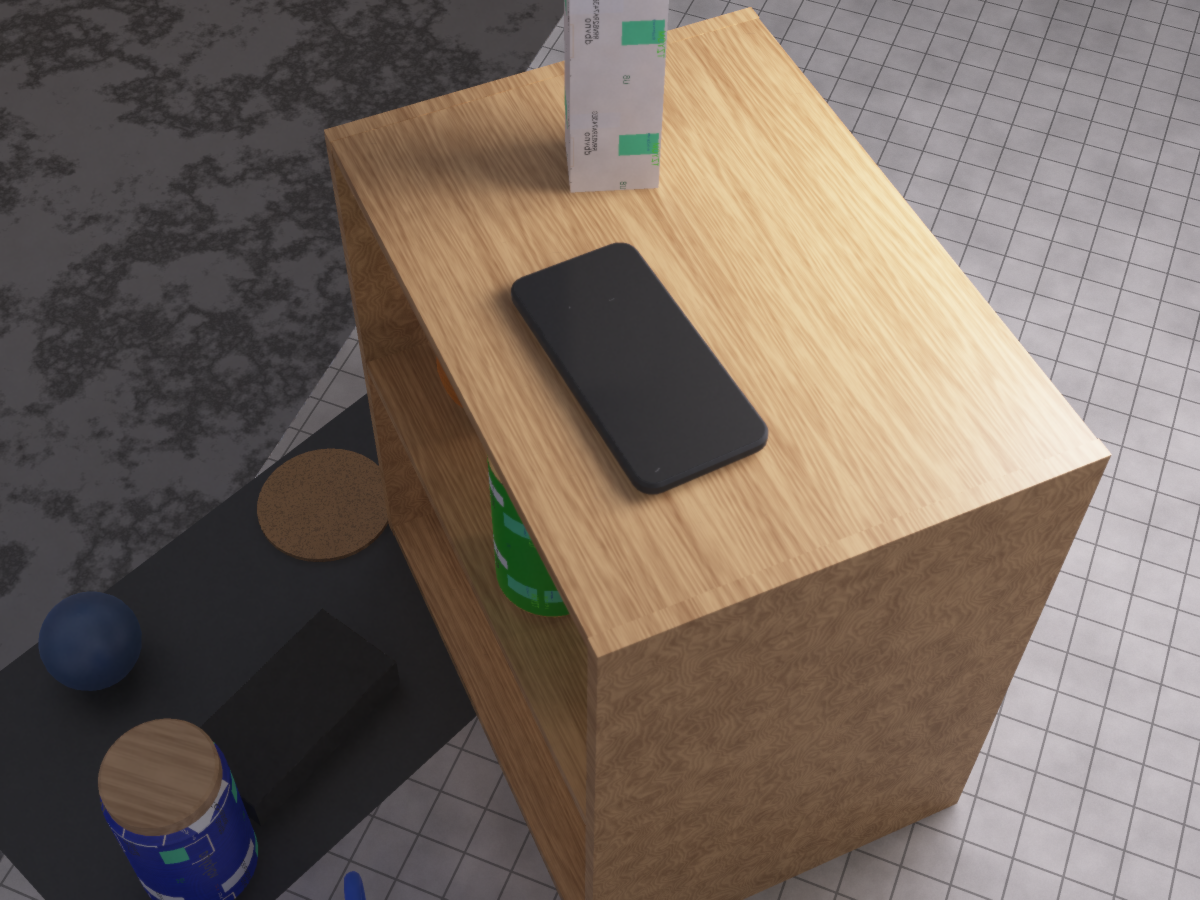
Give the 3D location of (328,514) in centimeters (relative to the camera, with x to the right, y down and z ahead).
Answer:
(-20.0, 4.8, 118.8)

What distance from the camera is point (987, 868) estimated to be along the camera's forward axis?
103.3 cm

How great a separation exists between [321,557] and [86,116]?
1.857 m

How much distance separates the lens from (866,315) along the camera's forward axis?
0.805 m

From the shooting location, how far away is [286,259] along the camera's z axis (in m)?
2.569

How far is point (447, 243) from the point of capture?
2.729 ft

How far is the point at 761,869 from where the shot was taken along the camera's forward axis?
0.990 meters

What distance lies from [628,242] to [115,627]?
46.6 centimetres

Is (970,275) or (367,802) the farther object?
(970,275)

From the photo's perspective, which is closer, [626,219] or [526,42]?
[626,219]

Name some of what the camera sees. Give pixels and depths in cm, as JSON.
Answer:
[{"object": "ball", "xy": [90, 641], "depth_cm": 105.6}, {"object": "jar", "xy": [177, 812], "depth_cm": 90.9}]

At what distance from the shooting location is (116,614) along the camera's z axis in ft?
3.517

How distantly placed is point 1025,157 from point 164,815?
0.941 m

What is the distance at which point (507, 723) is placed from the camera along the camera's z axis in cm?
108.0

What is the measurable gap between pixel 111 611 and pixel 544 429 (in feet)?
1.468

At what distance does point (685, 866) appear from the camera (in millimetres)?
927

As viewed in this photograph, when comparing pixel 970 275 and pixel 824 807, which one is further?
pixel 970 275

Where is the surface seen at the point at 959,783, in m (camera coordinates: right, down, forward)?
(0.230, 0.213, 1.030)
